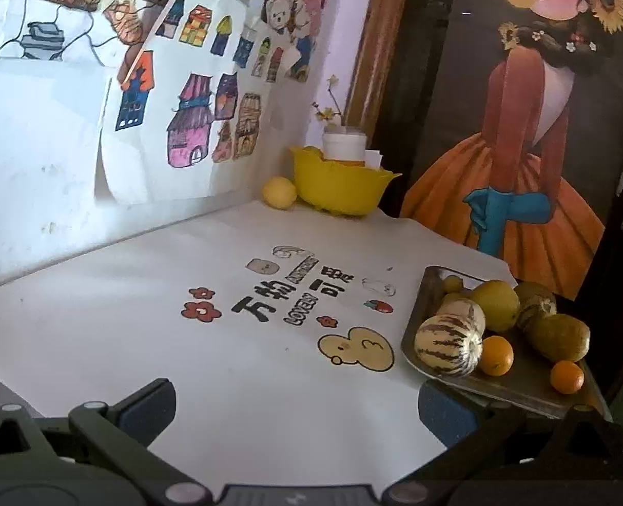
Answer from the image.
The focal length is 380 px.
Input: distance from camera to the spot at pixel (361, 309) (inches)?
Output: I'd estimate 14.2 in.
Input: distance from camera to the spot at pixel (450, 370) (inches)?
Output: I'd estimate 9.9 in.
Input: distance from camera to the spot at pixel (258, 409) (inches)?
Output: I'd estimate 7.9 in.
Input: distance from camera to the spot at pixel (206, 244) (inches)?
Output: I'd estimate 16.4 in.
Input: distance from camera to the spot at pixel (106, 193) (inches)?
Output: I'd estimate 12.9 in.
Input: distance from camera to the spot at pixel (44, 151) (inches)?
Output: I'd estimate 9.4 in.
